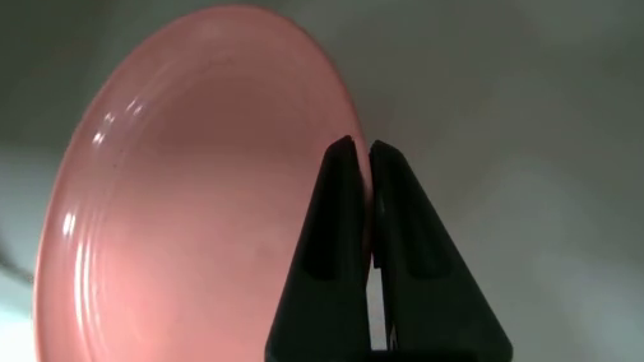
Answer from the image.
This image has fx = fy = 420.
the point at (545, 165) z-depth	7.9 inches
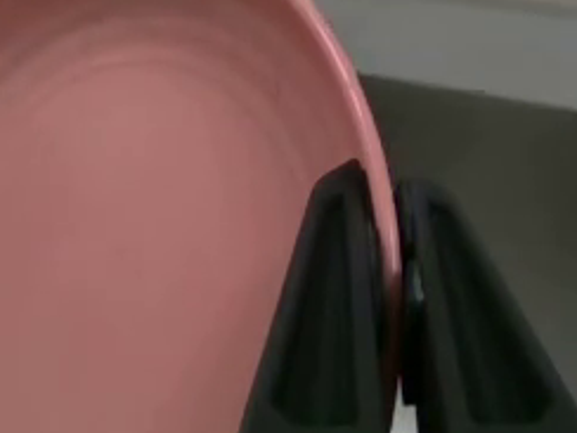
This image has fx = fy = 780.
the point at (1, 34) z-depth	7.1 inches
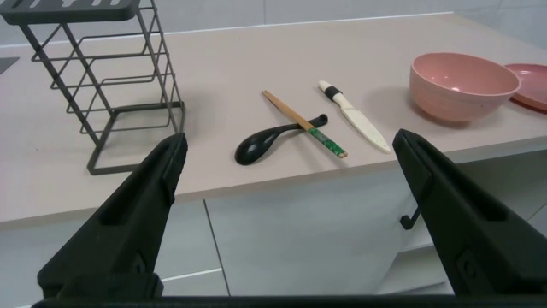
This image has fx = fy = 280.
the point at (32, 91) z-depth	21.4 inches
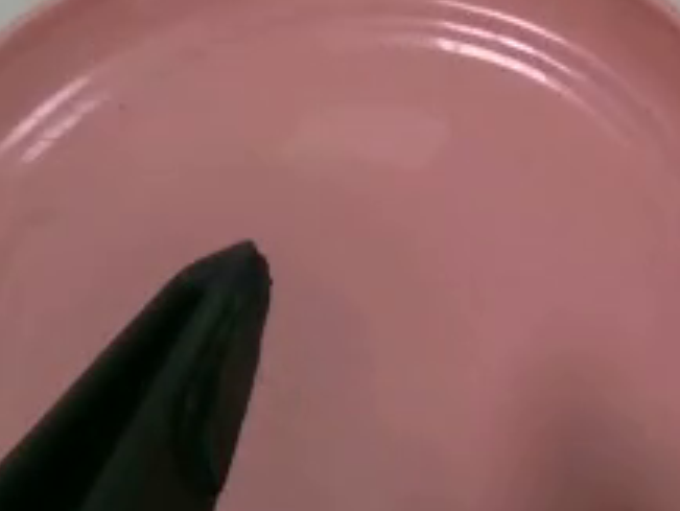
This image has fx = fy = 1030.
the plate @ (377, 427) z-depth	7.0 inches
